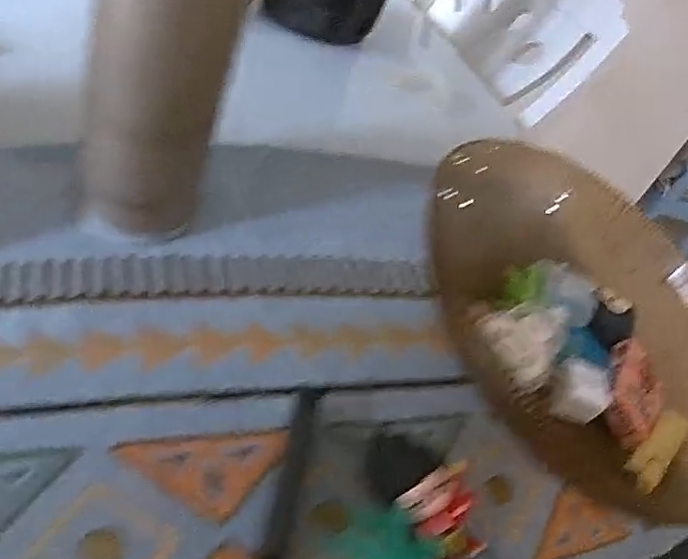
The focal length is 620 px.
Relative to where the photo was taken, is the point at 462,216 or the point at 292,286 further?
the point at 462,216

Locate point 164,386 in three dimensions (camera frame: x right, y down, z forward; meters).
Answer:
(-0.080, 0.047, 0.263)

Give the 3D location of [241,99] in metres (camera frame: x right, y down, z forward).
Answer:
(-0.071, -0.140, 0.452)

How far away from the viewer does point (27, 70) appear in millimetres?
397

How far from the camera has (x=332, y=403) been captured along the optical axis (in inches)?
11.50

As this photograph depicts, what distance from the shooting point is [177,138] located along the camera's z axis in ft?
0.909

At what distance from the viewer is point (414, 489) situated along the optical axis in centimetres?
25.0

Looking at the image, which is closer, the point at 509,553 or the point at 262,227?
the point at 509,553

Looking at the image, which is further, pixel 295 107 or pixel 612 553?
pixel 295 107

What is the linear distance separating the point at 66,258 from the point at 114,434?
10.4cm

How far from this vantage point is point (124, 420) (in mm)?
245

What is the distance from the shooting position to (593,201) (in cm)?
42.7

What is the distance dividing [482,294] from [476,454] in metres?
0.114

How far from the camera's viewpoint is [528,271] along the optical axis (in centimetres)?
37.7

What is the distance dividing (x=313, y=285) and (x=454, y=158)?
0.112m

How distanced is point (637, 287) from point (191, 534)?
362mm

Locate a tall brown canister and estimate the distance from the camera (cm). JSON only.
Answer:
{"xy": [165, 58], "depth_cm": 24.2}

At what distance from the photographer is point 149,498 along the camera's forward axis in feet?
0.742
